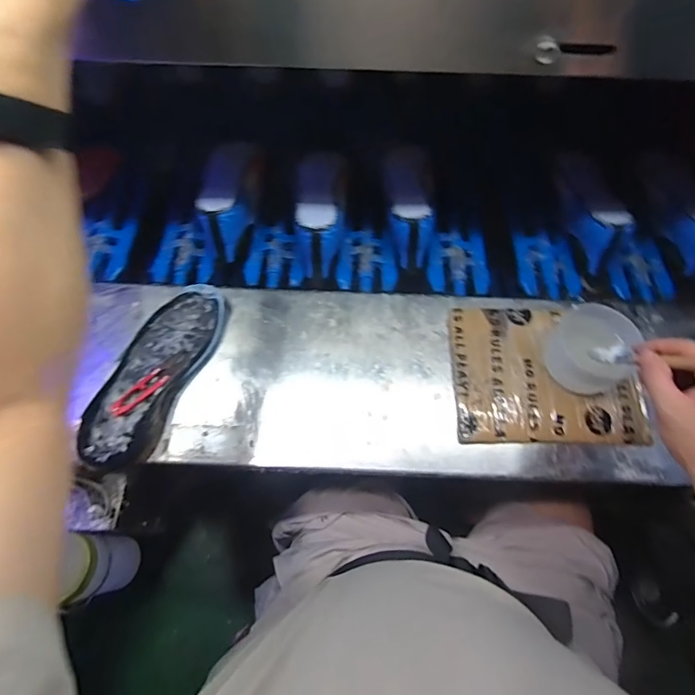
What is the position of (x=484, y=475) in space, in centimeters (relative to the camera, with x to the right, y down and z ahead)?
(16.3, 14.8, 53.1)

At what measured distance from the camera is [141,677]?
1048 millimetres

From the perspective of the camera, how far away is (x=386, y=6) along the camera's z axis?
638 mm

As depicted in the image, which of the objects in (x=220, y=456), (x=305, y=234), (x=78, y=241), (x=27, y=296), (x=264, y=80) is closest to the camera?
(x=27, y=296)

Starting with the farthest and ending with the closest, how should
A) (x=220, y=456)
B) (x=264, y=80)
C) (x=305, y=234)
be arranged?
1. (x=264, y=80)
2. (x=305, y=234)
3. (x=220, y=456)

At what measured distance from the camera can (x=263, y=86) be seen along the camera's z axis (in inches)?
30.15

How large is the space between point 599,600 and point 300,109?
2.929ft

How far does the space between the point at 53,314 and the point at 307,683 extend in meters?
0.260

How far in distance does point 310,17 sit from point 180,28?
0.221 metres

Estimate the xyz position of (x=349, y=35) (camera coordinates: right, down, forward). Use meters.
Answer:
(0.004, -0.525, 0.680)

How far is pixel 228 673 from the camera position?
0.909ft

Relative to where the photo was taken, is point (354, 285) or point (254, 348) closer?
point (254, 348)

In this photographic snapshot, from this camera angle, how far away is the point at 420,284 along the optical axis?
639 millimetres

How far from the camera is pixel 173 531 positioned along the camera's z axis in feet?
3.831

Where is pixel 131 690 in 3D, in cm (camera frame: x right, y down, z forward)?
(-46.8, 73.7, 103.1)

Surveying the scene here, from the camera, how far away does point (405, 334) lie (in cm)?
59.0

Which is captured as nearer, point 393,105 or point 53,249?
point 53,249

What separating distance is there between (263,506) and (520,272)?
0.969 m

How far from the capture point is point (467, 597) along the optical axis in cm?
38.4

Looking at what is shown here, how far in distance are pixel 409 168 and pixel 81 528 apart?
666 millimetres

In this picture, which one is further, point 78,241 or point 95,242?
point 95,242

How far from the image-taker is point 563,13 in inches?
20.40

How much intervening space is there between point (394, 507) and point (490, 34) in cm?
71.8
